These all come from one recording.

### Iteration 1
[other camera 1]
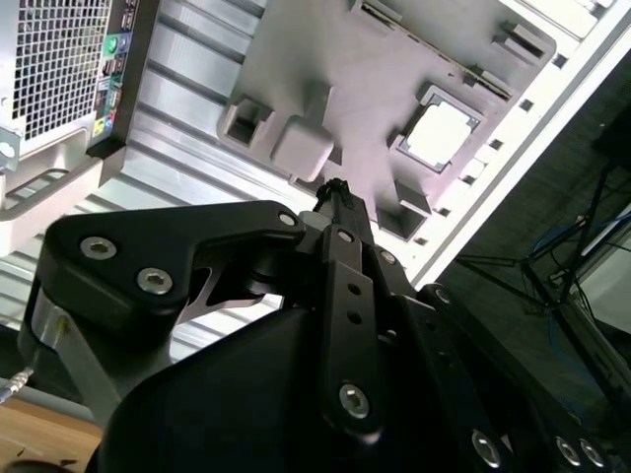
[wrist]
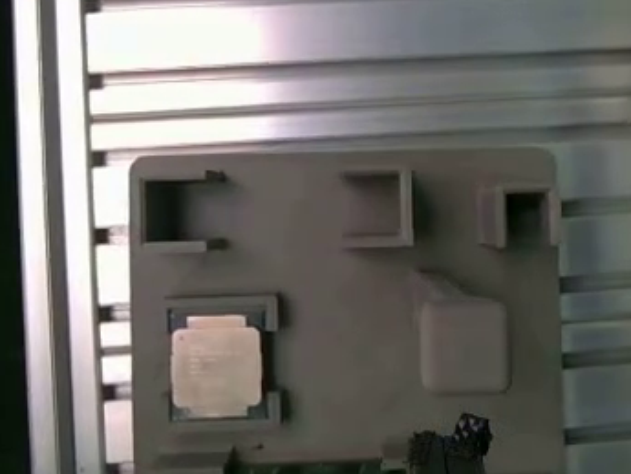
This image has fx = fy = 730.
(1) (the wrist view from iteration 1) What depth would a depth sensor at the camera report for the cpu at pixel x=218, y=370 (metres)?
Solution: 0.364 meters

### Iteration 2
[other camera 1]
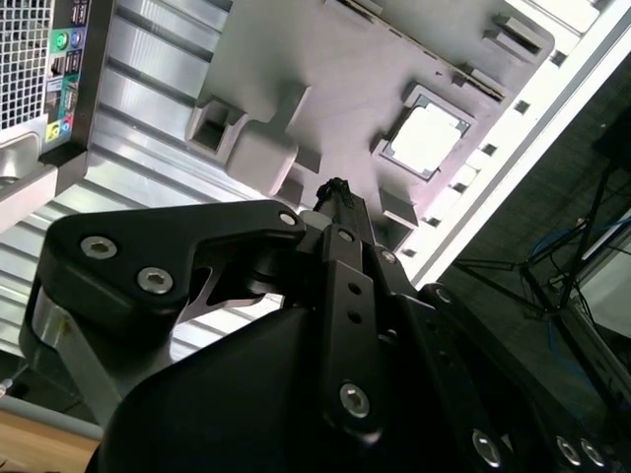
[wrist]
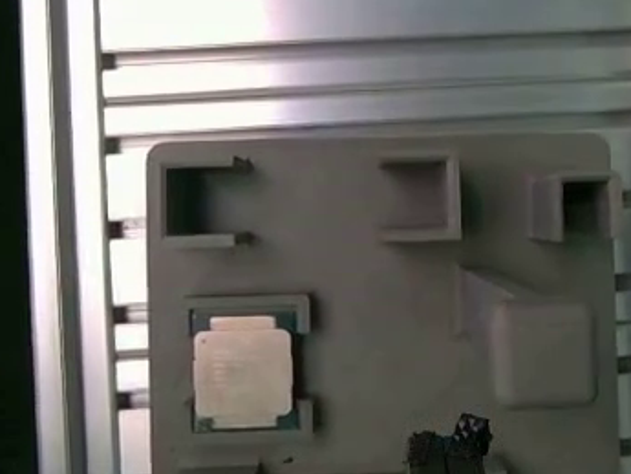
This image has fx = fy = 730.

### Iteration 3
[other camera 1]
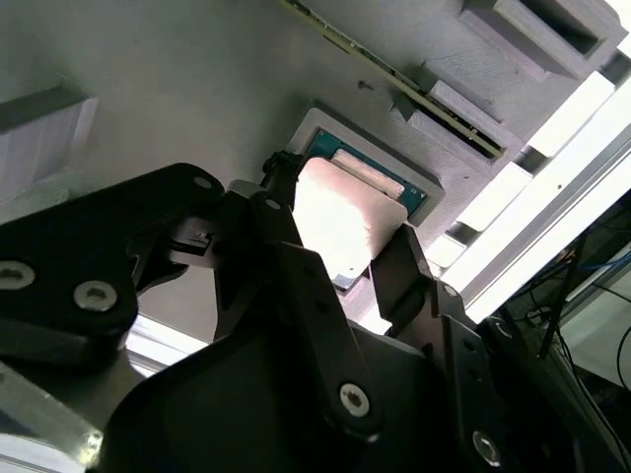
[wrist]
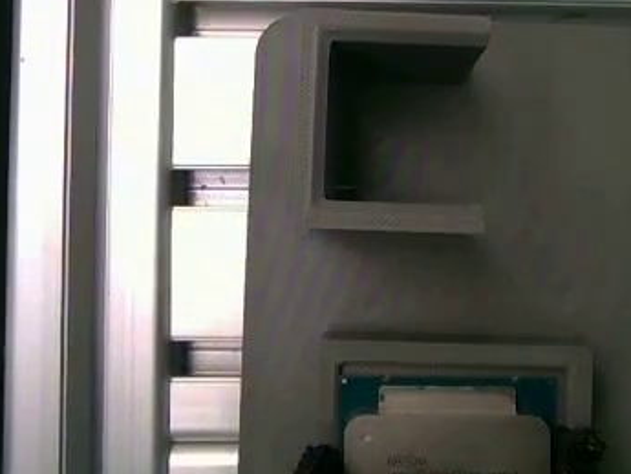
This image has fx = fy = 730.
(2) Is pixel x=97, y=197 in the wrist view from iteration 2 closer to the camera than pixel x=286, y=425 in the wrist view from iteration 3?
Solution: Nope
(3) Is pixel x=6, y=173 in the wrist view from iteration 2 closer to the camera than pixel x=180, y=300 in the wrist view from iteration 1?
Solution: Nope
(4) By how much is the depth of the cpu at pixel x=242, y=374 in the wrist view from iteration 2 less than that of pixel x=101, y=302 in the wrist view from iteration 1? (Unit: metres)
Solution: 0.058 meters
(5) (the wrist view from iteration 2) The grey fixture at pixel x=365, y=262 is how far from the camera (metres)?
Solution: 0.340 meters
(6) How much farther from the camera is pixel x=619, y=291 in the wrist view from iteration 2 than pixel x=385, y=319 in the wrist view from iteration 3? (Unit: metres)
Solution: 0.175 meters
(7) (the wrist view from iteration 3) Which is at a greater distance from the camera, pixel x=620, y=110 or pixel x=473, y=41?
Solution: Pixel x=620, y=110
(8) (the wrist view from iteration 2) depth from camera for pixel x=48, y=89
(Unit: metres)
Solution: 0.352 meters
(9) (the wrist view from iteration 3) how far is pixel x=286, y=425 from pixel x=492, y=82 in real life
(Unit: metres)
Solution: 0.091 meters
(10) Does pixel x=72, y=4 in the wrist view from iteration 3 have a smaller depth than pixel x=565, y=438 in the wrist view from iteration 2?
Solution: Yep
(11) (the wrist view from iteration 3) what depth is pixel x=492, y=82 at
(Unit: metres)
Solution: 0.161 meters
